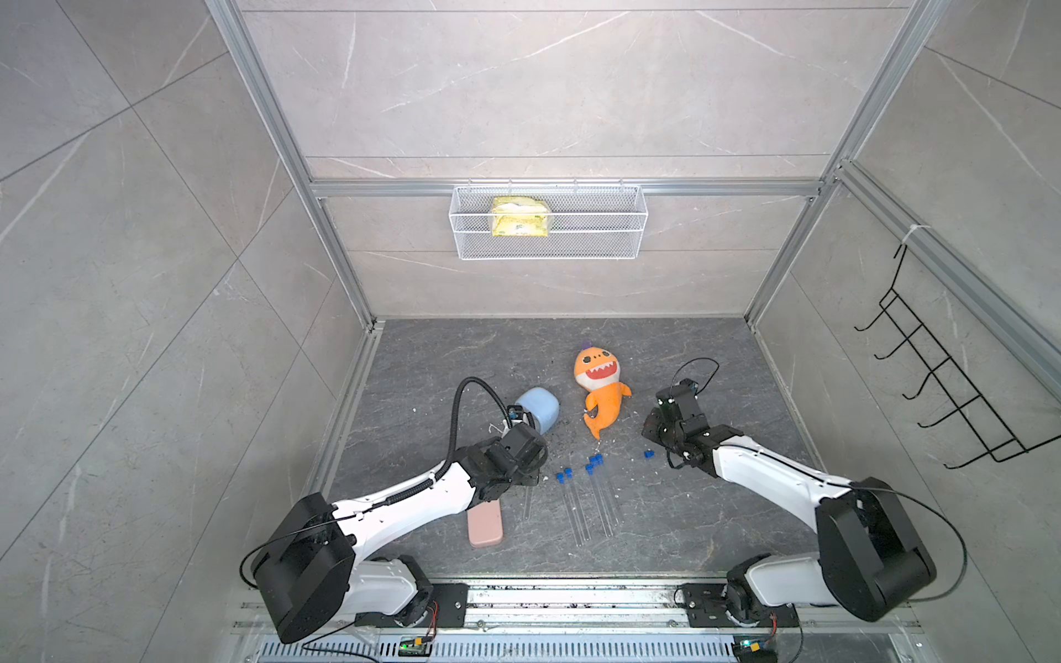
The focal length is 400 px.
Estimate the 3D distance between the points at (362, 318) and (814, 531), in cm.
120.4
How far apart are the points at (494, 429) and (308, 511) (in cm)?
57.1
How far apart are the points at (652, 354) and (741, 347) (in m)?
0.263
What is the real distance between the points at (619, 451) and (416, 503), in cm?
57.3
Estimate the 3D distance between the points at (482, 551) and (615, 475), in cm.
33.1
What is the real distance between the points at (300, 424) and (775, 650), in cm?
106.5
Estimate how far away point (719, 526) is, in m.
0.852
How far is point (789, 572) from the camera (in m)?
0.557
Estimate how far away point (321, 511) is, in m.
0.449
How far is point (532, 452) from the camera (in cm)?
65.8
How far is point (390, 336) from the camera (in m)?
1.197
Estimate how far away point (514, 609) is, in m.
0.760
